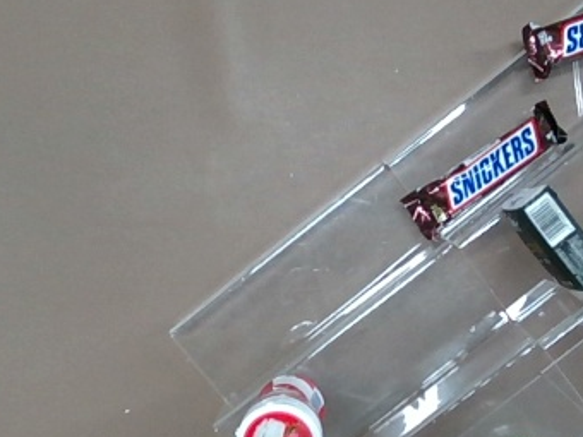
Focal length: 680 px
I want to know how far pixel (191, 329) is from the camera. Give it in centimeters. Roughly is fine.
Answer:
Its depth is about 60 centimetres.
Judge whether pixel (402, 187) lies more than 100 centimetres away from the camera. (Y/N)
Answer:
N.
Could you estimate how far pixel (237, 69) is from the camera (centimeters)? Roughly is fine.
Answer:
Looks like 60 centimetres.
